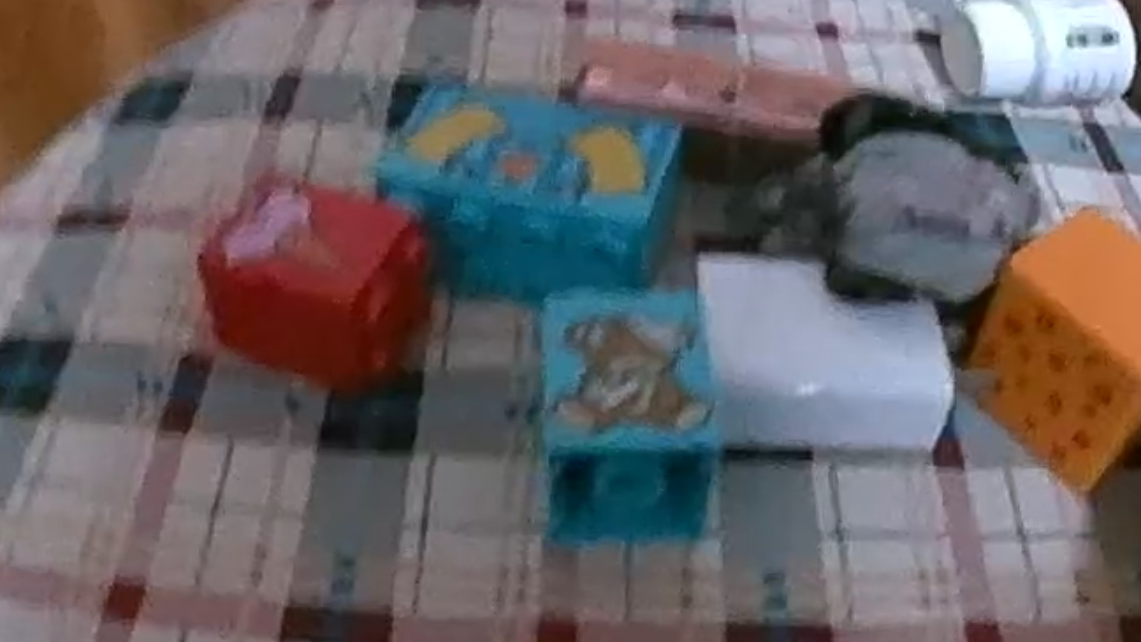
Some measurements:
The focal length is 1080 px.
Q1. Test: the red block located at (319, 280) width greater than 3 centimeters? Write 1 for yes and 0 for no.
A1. 1

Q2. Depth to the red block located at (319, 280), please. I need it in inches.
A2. 8.5 inches

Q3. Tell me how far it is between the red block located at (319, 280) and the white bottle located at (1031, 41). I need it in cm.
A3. 21.8 centimeters

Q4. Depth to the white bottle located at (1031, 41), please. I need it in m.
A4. 0.261 meters

